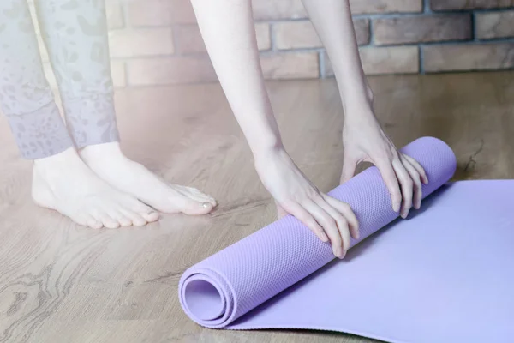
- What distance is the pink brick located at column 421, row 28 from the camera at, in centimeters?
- 248.3 cm
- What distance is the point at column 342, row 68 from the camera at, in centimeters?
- 159.6 cm
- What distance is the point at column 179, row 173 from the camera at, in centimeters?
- 188.6 cm
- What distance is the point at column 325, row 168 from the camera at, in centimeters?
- 185.4 cm
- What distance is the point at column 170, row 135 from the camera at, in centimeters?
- 212.0 cm
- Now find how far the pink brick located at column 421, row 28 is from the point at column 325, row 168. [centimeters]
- 73.1 cm
